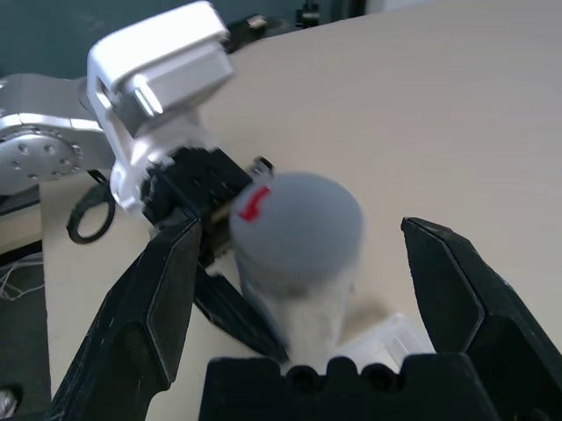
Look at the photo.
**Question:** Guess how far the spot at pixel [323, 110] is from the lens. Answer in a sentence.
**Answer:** The distance between the lens and the spot at pixel [323, 110] is 51.6cm.

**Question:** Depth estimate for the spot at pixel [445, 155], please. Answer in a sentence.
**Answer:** Looking through the camera, the spot at pixel [445, 155] is about 43.4cm away.

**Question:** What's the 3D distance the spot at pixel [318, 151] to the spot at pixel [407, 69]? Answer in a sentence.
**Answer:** The spot at pixel [318, 151] and the spot at pixel [407, 69] are 27.7cm apart.

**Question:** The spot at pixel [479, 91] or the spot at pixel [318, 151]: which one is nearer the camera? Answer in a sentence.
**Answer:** Of the spot at pixel [479, 91] and the spot at pixel [318, 151], the one in front from the camera's view is the spot at pixel [318, 151].

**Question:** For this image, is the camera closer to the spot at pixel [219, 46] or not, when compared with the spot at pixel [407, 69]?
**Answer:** yes

